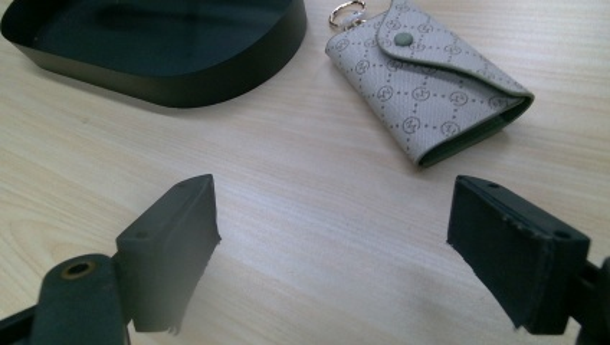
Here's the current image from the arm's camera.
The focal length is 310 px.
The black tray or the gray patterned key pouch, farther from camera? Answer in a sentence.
The black tray is deeper.
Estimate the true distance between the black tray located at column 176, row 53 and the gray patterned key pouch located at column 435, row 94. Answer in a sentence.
I'd say 0.199 metres.
